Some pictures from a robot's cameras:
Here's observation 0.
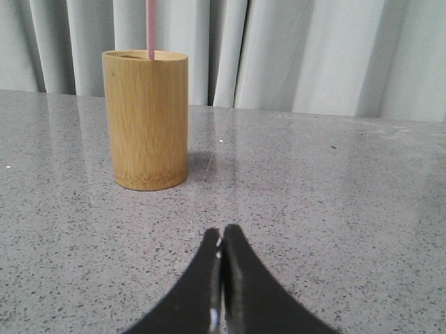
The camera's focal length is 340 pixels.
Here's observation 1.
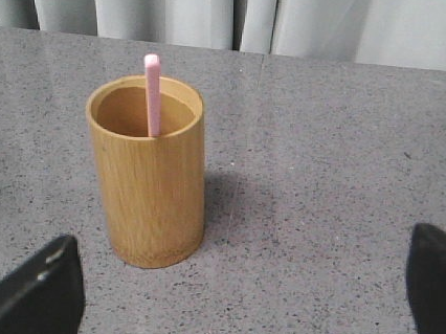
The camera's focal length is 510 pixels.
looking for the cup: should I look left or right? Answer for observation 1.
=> Left
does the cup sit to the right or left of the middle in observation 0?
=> Left
